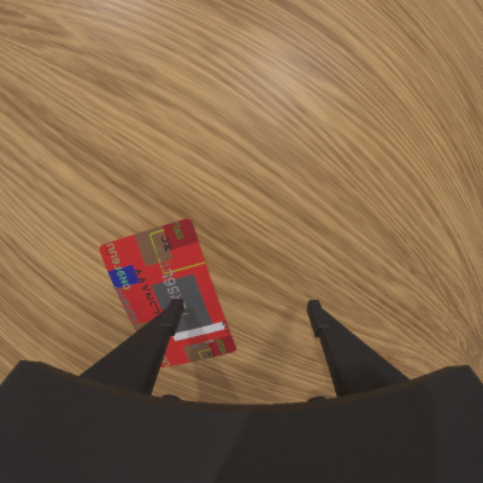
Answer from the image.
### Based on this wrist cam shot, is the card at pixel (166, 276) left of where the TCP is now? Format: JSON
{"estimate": true}

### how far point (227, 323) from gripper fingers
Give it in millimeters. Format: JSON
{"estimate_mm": 22}

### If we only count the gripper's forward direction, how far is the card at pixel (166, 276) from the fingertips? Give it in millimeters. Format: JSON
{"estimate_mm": 7}

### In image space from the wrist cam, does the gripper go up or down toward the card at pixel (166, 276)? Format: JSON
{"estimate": "up"}

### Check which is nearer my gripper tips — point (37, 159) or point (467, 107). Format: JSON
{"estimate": "point (37, 159)"}

